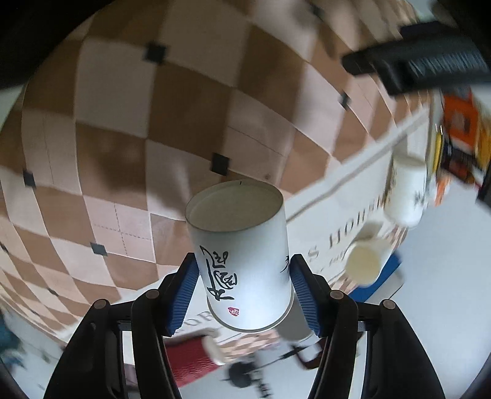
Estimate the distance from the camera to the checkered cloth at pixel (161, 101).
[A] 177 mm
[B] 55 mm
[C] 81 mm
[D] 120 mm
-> [C]
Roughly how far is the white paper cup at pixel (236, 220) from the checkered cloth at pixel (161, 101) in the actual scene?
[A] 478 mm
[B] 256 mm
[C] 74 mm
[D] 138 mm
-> [C]
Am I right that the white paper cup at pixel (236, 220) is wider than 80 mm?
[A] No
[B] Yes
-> [A]
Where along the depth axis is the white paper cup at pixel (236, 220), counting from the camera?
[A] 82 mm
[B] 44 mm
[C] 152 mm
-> [A]
